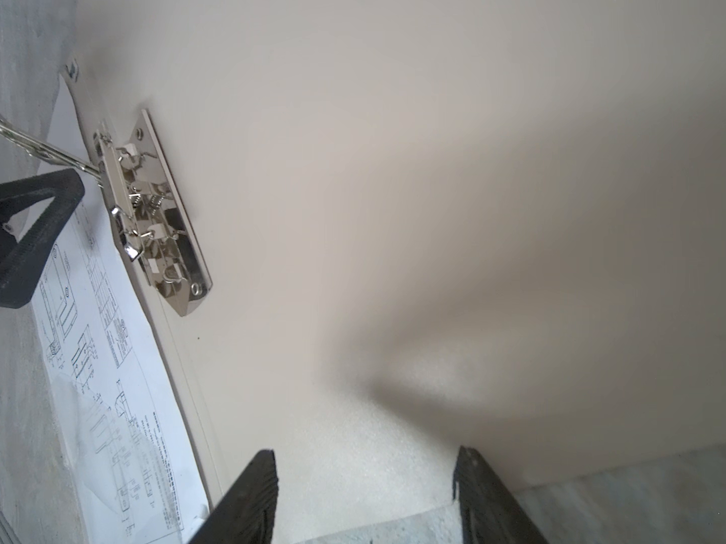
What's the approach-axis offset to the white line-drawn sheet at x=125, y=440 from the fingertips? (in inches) Approx. 4.0 inches.
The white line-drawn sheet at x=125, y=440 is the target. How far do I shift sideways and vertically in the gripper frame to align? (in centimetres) The gripper should go 16.3 centimetres left and 11.3 centimetres down.
